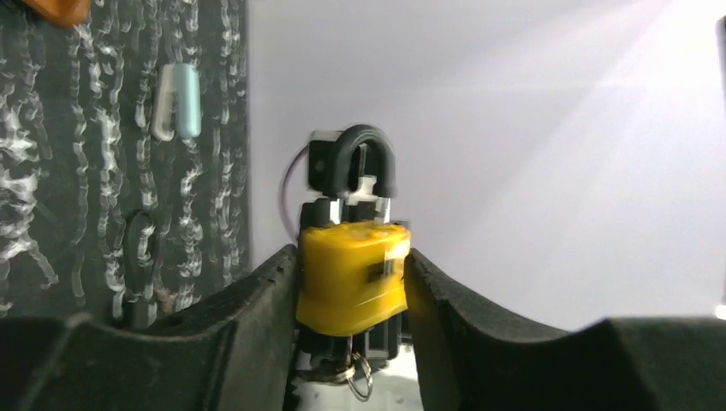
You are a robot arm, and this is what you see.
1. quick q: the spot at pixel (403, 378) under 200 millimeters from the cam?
No.
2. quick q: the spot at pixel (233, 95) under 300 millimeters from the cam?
No.
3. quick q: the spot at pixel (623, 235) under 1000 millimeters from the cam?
Yes.
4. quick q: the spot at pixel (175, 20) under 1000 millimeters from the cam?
Yes.
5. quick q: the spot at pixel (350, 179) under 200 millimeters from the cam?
No.
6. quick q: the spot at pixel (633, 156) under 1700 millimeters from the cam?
Yes.
